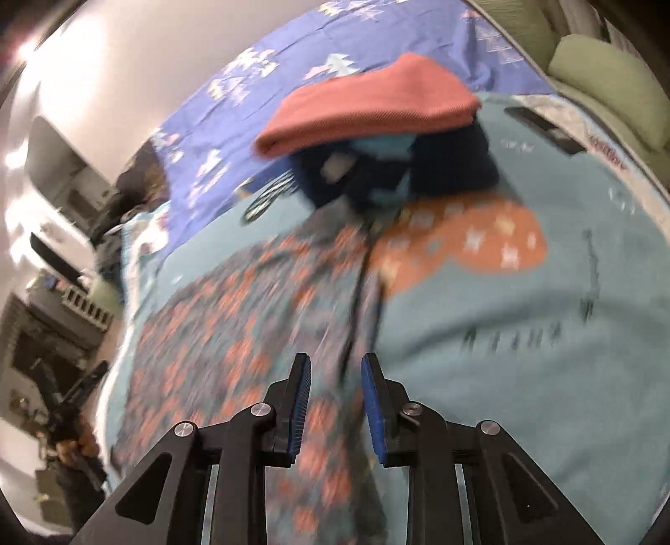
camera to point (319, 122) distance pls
About 14.5 cm

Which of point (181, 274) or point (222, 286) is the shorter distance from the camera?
Point (222, 286)

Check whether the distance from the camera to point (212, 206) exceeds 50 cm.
Yes

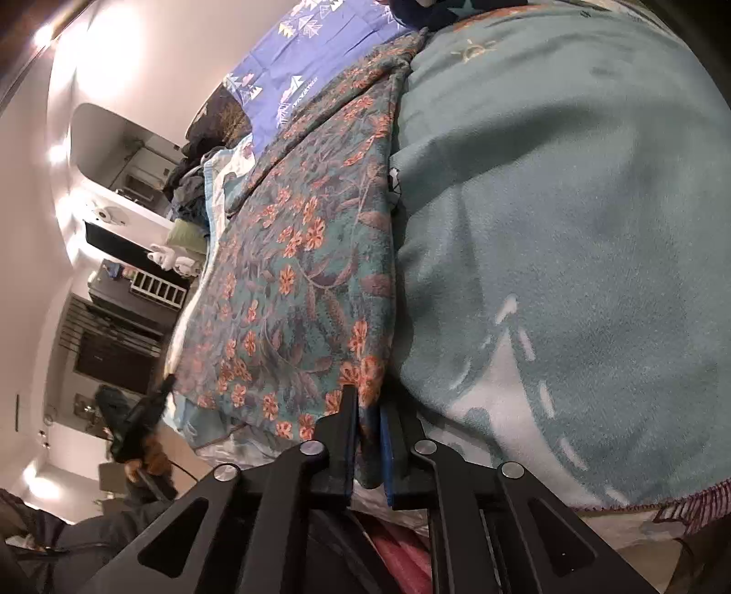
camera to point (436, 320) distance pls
About 9.8 cm

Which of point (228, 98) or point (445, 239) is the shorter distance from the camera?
Point (445, 239)

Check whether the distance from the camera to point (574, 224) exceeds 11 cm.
No

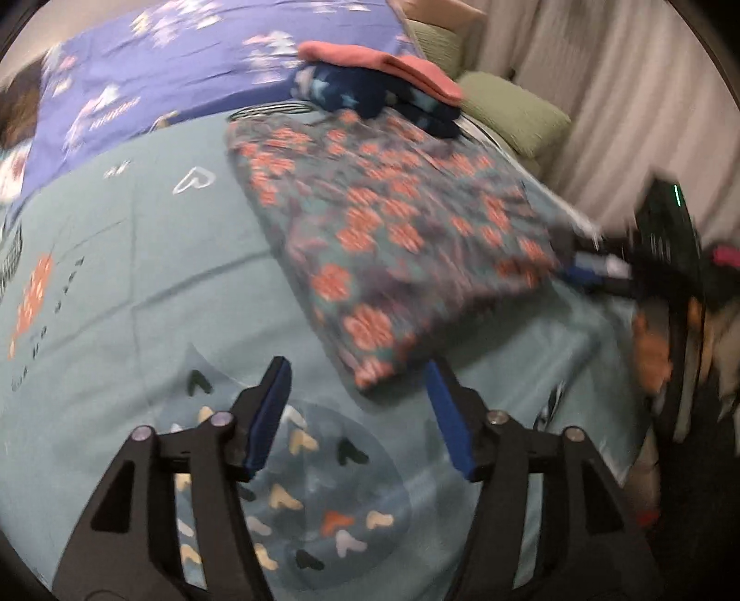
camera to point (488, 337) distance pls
About 17.1 cm

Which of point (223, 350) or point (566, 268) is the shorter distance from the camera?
Point (223, 350)

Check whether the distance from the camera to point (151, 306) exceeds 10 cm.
Yes

